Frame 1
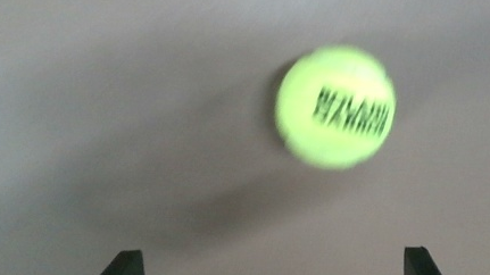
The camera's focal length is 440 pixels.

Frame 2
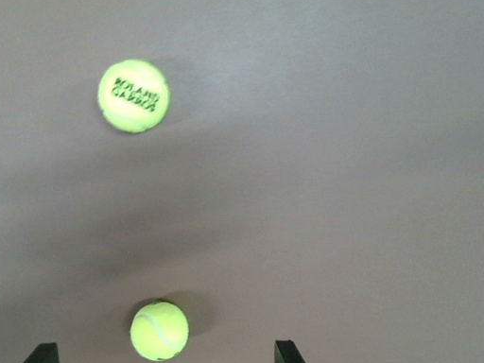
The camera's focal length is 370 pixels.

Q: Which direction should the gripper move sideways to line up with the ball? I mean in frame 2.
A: left
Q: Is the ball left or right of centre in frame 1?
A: right
